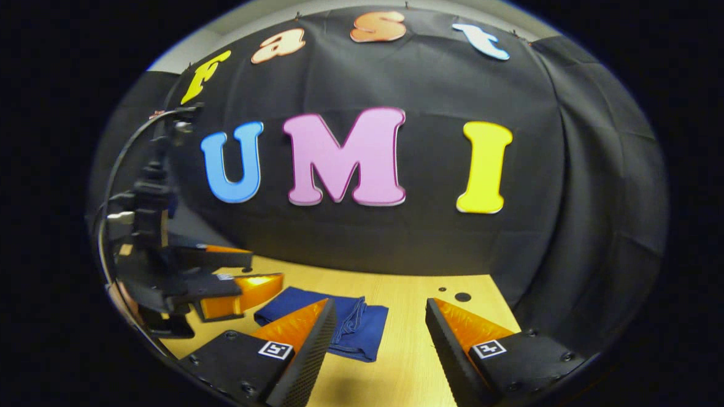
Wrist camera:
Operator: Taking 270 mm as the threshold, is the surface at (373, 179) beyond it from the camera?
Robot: Yep.
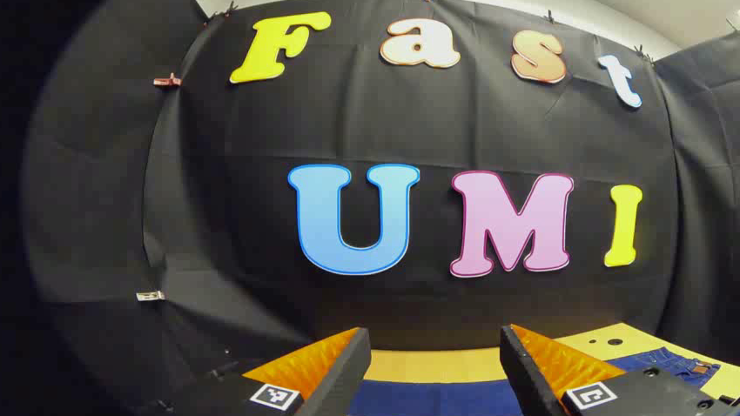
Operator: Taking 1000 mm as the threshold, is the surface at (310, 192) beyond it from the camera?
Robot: Nope.
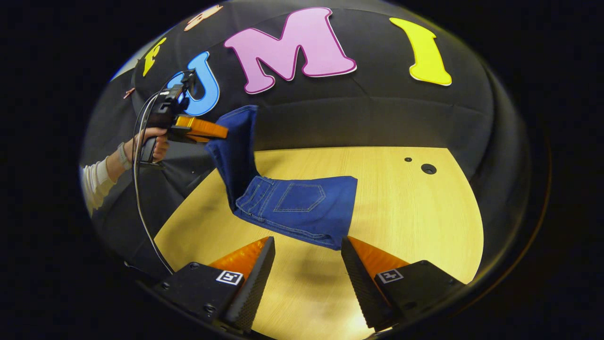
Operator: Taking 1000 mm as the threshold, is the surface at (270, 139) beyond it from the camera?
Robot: Nope.
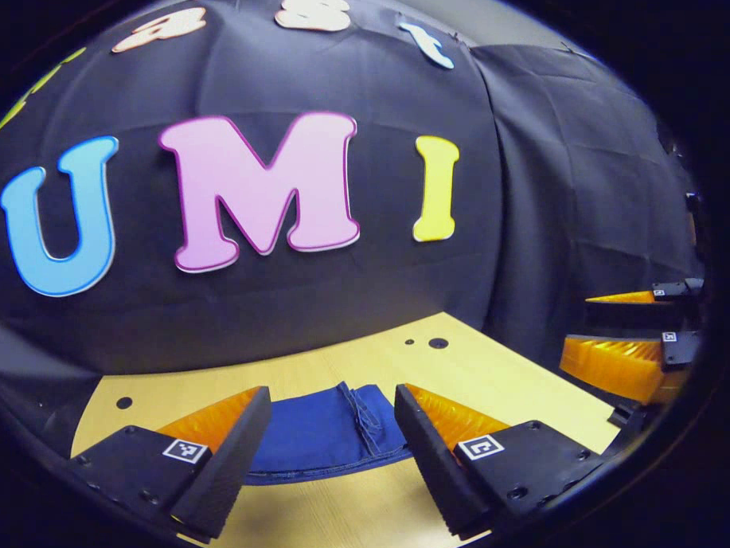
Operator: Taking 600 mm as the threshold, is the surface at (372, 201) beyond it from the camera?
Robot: Nope.
